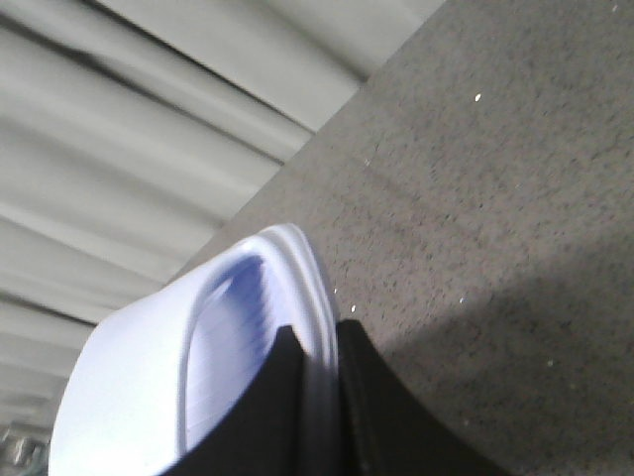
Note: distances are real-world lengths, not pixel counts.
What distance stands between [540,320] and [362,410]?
0.829ft

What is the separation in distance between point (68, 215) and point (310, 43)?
448 mm

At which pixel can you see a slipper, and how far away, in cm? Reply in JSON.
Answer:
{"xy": [140, 377], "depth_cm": 14.6}

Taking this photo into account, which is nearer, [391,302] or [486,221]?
[486,221]

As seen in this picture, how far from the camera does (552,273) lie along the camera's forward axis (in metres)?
0.301

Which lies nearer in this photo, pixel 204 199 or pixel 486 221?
pixel 486 221

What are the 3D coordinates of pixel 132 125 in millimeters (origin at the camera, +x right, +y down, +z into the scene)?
(-249, -135, 643)

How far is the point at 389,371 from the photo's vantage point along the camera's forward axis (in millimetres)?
89

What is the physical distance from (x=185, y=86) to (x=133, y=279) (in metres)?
0.427

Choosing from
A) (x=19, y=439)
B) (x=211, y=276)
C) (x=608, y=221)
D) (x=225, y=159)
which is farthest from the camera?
(x=19, y=439)

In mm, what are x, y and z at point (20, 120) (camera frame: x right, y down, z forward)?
(-410, -146, 667)

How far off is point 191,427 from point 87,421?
0.102 feet

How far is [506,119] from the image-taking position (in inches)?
15.21

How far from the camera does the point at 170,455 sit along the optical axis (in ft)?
0.410

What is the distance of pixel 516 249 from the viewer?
12.95 inches

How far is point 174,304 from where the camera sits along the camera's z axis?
158mm

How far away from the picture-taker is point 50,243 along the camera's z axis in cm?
81.3

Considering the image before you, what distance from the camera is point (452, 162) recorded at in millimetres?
416
